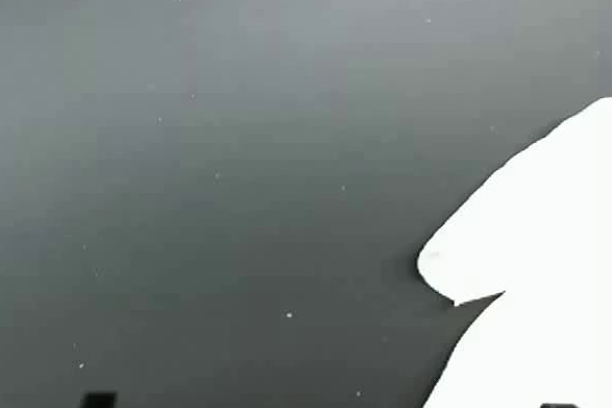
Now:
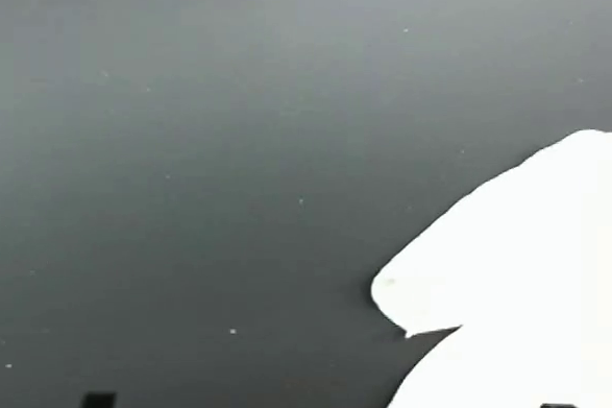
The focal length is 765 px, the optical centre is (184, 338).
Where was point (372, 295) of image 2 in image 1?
[419, 269]
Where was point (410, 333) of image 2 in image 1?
[457, 302]
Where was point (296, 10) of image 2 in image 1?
[328, 10]
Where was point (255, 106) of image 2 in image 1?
[297, 102]
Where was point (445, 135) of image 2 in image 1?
[477, 113]
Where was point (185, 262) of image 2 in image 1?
[241, 252]
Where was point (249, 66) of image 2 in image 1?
[288, 65]
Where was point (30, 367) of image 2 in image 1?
[103, 363]
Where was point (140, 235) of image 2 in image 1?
[197, 231]
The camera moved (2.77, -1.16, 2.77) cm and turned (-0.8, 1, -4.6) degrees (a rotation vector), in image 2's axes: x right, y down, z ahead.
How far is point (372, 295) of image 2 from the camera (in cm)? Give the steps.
In image 1: (419, 269)
Lens distortion: small
With the camera's turn undone = (419, 269) rotated by (0.8, -1, 4.6) degrees = (410, 277)
Parallax in x = 410 − 372 = 38 px
Pixels from centre = 410 − 184 = 226 px
Depth = (focal length × move right − pixels from centre × move ahead) / parallax = (765 × 2.77 − 226 × 2.77) / 38 = (2119.05 − 626.02) / 38 = 1493.03 / 38 = 39.3 cm
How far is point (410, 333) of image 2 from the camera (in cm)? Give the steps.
In image 1: (457, 302)
Lens distortion: small
With the camera's turn undone = (457, 302) rotated by (0.8, -1, 4.6) degrees = (445, 313)
Parallax in x = 445 − 410 = 35 px
Pixels from centre = 445 − 184 = 261 px
Depth = (focal length × move right − pixels from centre × move ahead) / parallax = (765 × 2.77 − 261 × 2.77) / 35 = (2119.05 − 722.97) / 35 = 1396.08 / 35 = 39.9 cm
